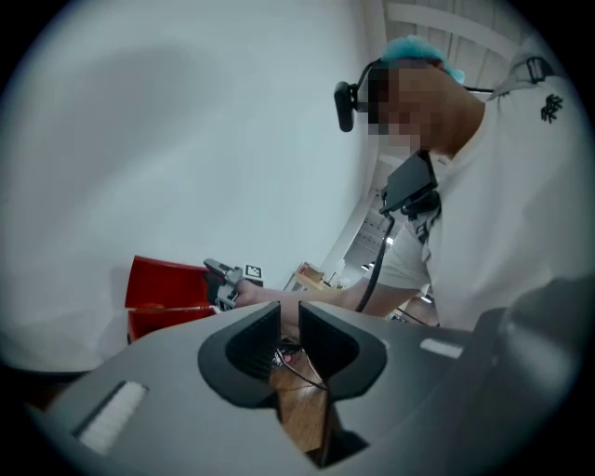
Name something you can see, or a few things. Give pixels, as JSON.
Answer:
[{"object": "box", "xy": [163, 298]}]

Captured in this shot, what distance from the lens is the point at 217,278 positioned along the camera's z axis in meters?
0.387

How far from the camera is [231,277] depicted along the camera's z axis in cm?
36.6

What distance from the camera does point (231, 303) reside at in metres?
0.325

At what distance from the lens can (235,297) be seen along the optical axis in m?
0.347

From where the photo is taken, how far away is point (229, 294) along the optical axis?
0.341 metres

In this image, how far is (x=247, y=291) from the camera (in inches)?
13.97
